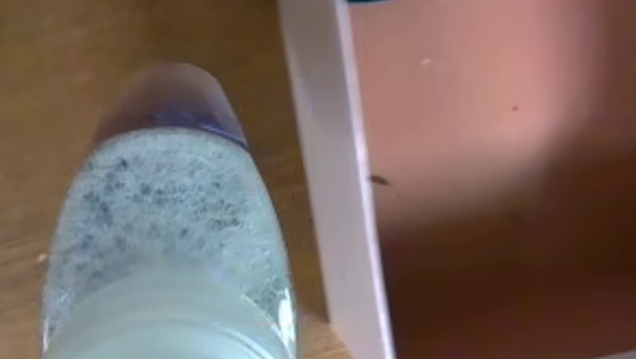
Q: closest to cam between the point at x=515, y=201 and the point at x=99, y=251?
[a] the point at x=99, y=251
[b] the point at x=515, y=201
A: [a]
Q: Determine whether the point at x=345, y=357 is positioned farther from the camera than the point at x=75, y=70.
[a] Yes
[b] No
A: [a]
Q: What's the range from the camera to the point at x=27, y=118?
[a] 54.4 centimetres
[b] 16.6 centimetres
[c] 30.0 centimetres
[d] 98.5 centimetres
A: [c]
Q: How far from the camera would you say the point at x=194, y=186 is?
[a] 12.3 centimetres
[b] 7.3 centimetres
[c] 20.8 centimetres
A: [a]
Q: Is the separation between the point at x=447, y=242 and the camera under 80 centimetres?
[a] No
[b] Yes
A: [b]
